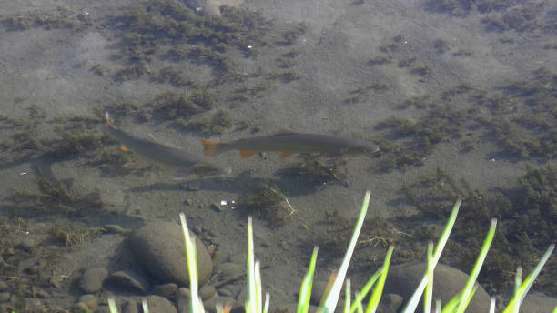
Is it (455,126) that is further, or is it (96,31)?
(96,31)

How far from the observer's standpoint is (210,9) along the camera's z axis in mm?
11203

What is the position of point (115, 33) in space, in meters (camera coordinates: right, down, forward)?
(-4.63, -3.49, 10.30)

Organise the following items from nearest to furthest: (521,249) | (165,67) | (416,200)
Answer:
(521,249) → (416,200) → (165,67)

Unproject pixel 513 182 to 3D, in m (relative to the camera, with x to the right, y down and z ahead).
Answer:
(4.18, 0.46, 6.46)

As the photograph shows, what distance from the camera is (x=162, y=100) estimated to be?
817 centimetres

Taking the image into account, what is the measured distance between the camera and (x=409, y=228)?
18.4 ft

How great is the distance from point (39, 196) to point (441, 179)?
21.9ft

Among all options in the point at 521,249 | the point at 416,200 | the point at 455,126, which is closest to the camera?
the point at 521,249

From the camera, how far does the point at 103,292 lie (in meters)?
4.43

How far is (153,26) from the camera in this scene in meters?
10.4

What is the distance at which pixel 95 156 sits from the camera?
671 cm

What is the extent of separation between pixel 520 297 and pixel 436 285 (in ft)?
10.4

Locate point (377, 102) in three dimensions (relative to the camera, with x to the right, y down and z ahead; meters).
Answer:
(2.30, -1.26, 8.46)

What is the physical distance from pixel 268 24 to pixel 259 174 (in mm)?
6202

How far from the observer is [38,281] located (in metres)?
4.40

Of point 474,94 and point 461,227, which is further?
point 474,94

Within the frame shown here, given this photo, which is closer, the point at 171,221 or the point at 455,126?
the point at 171,221

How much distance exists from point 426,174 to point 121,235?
5.18 m

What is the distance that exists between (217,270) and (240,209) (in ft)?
4.06

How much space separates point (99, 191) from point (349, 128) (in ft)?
16.2

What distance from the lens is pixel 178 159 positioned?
5609 mm

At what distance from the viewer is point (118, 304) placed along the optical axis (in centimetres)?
422
